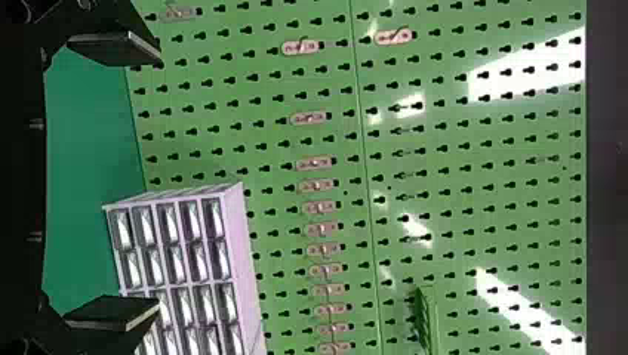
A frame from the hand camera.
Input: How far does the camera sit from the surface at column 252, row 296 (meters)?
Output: Roughly 0.698m.
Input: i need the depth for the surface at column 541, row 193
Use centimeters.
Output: Its depth is about 72.2cm.
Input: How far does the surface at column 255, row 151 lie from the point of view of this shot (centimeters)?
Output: The depth is 70.9cm.
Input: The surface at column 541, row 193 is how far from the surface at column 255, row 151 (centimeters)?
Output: Somewhere around 65.4cm.
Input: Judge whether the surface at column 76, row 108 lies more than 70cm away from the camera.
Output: no
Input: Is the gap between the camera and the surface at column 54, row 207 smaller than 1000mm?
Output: yes
